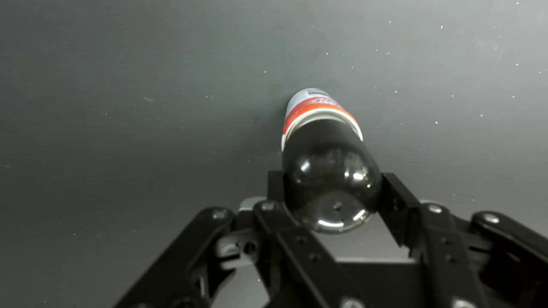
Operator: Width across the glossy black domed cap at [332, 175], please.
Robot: Maybe 5 centimeters.
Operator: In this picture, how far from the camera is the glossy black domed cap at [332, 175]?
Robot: It's roughly 15 centimeters from the lens.
